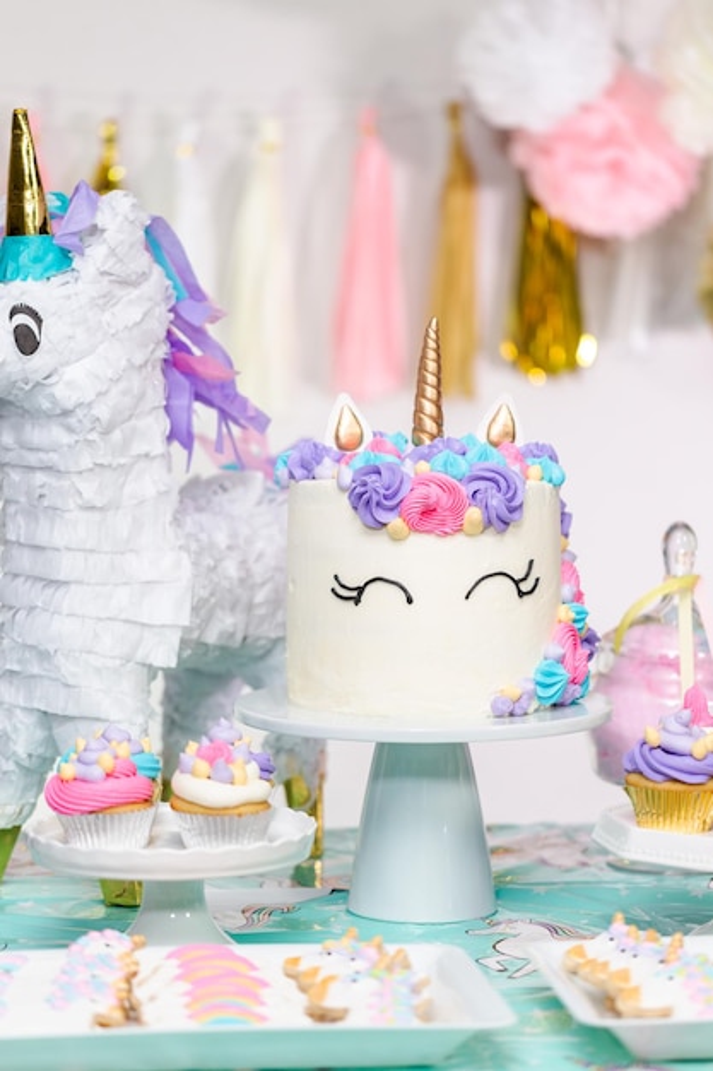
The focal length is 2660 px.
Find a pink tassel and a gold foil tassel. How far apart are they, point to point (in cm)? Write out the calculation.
Pink tassel: pixel (371, 279), depth ≈ 258.3 cm
Gold foil tassel: pixel (455, 264), depth ≈ 258.5 cm
Difference across the image ≈ 8.3 cm
Depth difference = 258.5 - 258.3 = 0.2 cm
Total distance = √(difference across the image² + depth difference²) = √(8.3² + 0.2²) = 8.3 cm
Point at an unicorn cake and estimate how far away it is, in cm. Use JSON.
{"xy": [430, 568], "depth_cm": 156.3}
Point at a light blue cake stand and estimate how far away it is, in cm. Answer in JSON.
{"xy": [418, 804], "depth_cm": 161.1}
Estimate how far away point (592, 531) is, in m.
2.61
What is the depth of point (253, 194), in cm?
258.8
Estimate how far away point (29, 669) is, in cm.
166.3
